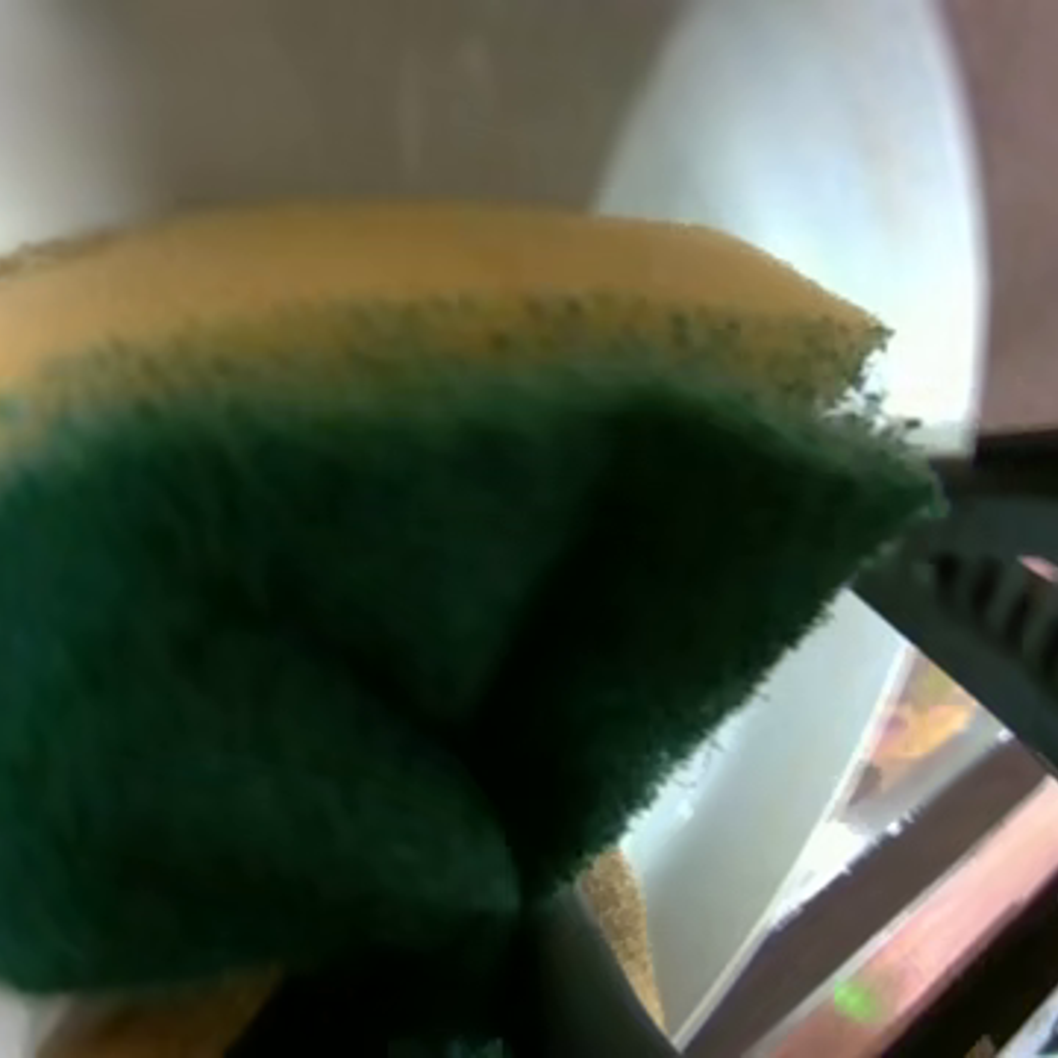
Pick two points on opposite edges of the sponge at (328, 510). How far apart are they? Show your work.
Real size ≈ 5.8 cm
Edge pixels: (237, 214), (473, 977)
Size in pixels = √((473 − 237)² + (977 − 214)²) = 799 px
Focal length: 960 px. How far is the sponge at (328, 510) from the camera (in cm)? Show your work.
Distance from the camera = focal length × real size ÷ size in pixels = 960 × 5.8 ÷ 799 = 7.0 cm
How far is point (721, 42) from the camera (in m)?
0.096
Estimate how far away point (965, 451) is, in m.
0.116
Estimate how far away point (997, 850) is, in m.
0.260
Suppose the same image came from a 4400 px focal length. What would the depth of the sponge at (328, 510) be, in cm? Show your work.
Distance from the camera = focal length × real size ÷ size in pixels = 4400 × 5.8 ÷ 799 = 31.9 cm
